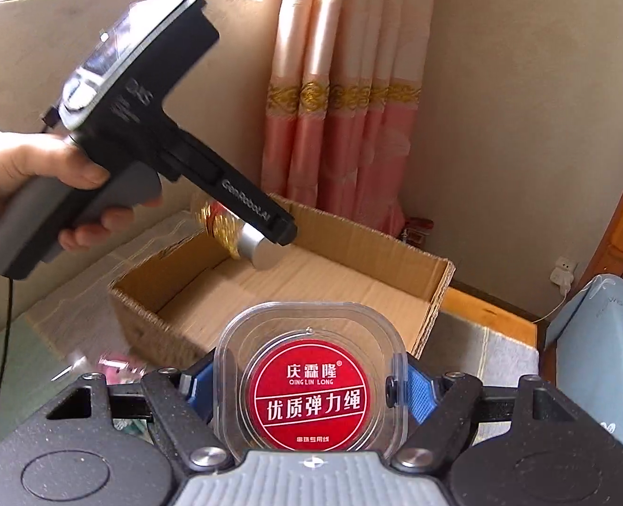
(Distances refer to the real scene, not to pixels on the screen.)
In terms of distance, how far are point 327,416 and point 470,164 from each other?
3.797ft

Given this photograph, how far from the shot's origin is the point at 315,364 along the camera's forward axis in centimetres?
11.2

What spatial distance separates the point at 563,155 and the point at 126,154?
1189mm

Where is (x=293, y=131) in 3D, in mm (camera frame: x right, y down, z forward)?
(-33, -217, 601)

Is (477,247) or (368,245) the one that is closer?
(368,245)

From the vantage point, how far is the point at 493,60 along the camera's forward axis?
2.863 ft

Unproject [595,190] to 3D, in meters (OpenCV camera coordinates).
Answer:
(0.932, -0.224, 0.862)

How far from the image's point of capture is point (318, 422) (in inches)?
4.03

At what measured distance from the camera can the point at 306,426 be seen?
101 mm

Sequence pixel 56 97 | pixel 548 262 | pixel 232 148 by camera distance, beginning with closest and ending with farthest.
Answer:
1. pixel 56 97
2. pixel 232 148
3. pixel 548 262

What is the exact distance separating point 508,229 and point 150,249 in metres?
1.12

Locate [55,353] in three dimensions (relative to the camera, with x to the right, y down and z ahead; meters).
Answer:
(-0.274, 0.101, 0.288)

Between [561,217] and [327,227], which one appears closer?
[327,227]

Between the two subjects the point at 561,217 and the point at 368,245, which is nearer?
the point at 368,245

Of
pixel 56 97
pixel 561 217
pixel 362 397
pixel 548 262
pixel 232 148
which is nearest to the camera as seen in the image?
pixel 362 397

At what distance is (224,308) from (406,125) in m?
0.74

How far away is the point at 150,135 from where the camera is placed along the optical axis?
14.8 centimetres

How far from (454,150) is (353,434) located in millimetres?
1157

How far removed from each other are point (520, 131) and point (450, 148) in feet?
0.83

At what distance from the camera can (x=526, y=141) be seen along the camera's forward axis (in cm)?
93.5

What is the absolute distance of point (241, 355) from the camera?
11.3cm

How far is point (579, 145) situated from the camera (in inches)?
33.01

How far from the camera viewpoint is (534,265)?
3.589ft
